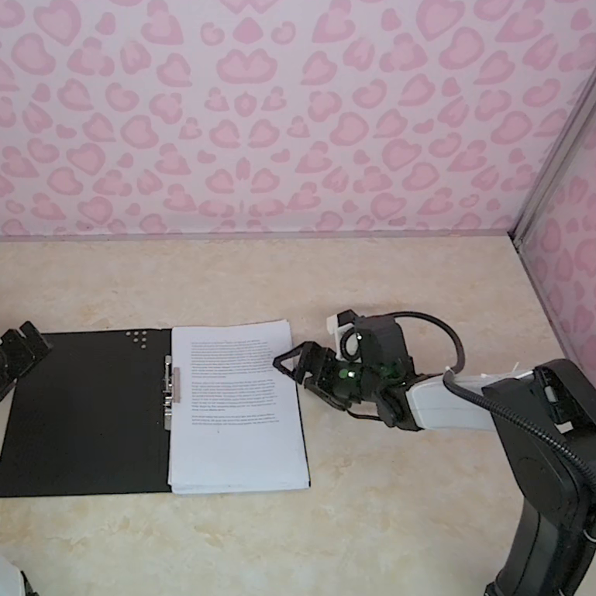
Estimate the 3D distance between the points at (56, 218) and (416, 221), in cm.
77.0
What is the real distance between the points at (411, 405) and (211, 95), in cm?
62.4
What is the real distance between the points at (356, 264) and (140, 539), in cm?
67.5
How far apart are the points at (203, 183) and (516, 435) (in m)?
0.783
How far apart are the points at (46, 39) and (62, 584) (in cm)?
83.3
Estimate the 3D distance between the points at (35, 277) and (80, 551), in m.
0.556
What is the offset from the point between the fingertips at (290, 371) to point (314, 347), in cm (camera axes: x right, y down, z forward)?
2.6, -4.9, -8.3
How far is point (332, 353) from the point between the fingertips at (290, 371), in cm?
10.7
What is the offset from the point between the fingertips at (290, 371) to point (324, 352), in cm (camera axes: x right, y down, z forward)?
4.0, -4.3, -9.3
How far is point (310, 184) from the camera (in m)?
1.171
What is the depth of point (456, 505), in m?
0.875
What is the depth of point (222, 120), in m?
1.061
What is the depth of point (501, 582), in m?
0.654
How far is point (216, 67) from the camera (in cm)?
98.7
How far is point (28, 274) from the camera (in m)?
1.191
